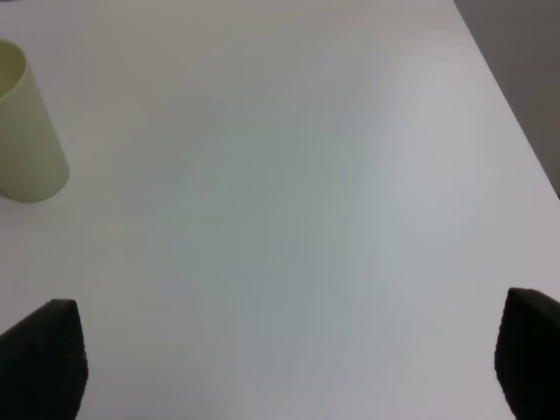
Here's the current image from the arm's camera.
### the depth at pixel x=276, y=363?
Roughly 0.364 m.

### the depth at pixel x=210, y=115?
Roughly 0.510 m.

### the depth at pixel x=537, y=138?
Roughly 1.093 m.

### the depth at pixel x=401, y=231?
Roughly 0.435 m.

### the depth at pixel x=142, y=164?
Roughly 0.469 m.

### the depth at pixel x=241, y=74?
Roughly 0.549 m.

